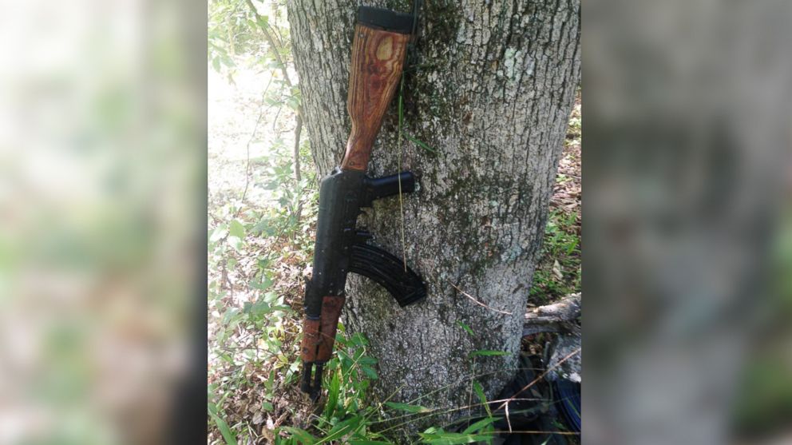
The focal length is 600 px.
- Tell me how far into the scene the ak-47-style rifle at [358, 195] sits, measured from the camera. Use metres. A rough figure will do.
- 1.05m.
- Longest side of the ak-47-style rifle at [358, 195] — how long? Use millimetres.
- 700mm.
